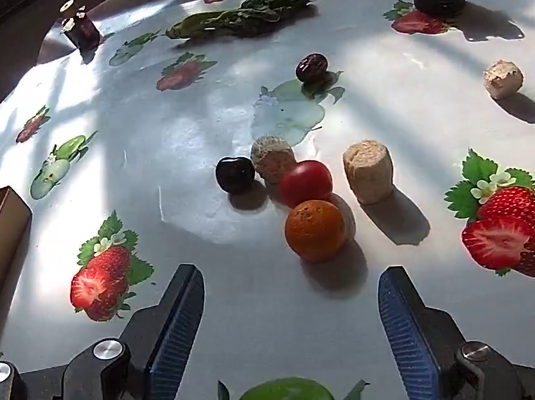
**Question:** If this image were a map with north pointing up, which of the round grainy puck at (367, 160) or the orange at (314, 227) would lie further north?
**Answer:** the round grainy puck

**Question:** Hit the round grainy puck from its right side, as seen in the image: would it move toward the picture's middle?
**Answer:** yes

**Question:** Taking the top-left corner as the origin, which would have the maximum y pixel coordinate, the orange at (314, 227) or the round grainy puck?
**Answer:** the orange

